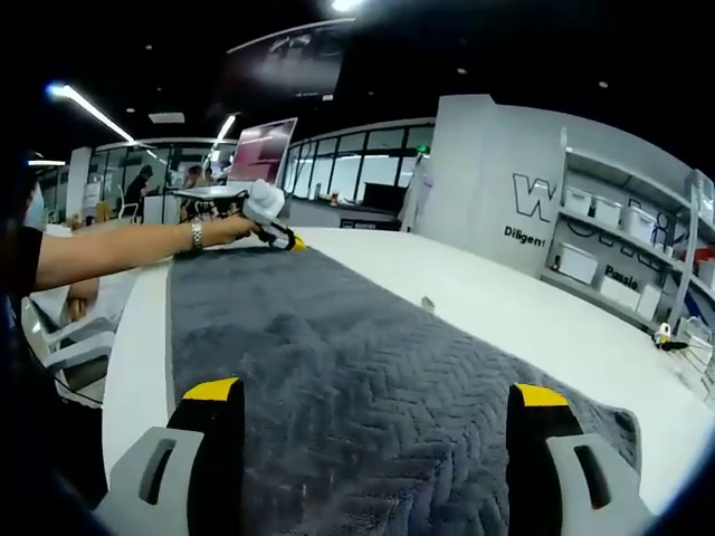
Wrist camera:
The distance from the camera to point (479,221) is two hundred fifty-three centimetres.
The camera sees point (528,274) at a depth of two hundred nineteen centimetres.
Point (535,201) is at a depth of two hundred three centimetres.
